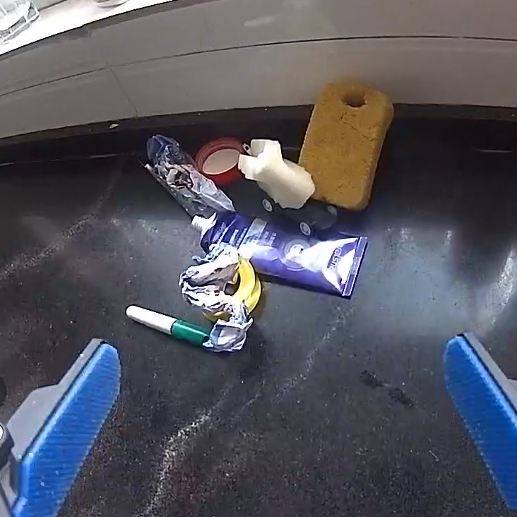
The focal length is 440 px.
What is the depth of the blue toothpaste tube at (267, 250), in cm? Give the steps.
Actual span ≈ 13.6 cm
Opposite edges: (201, 238), (358, 267)
Apparent span = √((358 − 201)² + (267 − 238)²) = 160 px
Distance = focal length × actual span / apparent span = 440 × 13.6 / 160 = 37.4 cm
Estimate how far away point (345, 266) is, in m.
0.34
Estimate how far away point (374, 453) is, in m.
0.26
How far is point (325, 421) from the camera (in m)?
0.28
